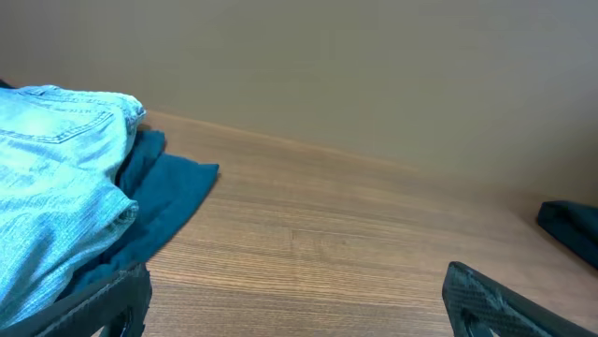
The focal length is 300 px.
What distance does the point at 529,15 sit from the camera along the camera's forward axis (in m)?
0.551

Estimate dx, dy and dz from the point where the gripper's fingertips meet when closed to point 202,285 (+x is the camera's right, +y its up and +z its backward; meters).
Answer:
(-0.091, -0.075, -0.188)

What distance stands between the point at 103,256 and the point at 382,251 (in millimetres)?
317

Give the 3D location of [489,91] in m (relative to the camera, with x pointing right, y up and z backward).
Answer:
(0.391, 0.162, -0.623)

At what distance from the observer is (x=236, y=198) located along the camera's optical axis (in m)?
0.411

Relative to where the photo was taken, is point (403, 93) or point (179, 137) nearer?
point (179, 137)

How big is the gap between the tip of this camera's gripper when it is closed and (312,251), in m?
0.278

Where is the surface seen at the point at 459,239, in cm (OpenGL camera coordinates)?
(25.6, -11.2, -48.5)

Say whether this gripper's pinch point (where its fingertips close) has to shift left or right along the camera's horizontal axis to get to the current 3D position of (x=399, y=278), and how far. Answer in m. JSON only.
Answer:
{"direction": "right", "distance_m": 0.121}

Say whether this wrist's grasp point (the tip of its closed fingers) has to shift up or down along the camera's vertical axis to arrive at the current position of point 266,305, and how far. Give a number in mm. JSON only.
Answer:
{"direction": "down", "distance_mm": 94}

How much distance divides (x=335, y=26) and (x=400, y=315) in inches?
17.97

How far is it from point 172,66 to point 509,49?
2.084ft

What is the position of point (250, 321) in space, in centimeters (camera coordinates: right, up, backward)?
(-4.3, -13.4, -26.6)

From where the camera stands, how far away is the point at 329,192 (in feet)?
1.621

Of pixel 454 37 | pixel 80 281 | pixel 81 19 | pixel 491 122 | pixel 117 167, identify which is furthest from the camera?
pixel 491 122

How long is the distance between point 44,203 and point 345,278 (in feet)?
0.966

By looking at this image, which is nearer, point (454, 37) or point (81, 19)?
point (81, 19)

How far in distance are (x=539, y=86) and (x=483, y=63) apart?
0.150 meters

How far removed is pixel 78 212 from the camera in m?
0.244

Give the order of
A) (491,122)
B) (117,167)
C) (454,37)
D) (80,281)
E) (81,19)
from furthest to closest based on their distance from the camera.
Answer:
(491,122) → (454,37) → (81,19) → (117,167) → (80,281)

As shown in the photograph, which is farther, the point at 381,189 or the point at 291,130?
the point at 291,130

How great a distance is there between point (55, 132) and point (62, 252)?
169 mm

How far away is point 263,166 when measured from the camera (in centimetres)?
50.7

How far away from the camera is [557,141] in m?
0.709

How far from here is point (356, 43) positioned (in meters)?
0.547

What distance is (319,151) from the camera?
2.042 feet

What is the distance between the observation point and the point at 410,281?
1.211 feet
